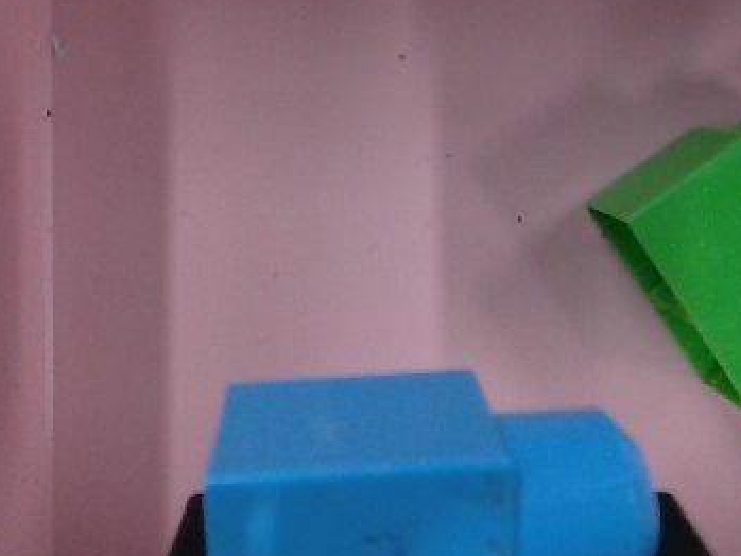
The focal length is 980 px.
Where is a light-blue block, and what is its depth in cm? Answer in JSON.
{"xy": [357, 493], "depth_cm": 12.6}
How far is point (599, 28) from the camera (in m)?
0.266
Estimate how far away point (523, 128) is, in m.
0.269
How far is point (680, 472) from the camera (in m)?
0.285
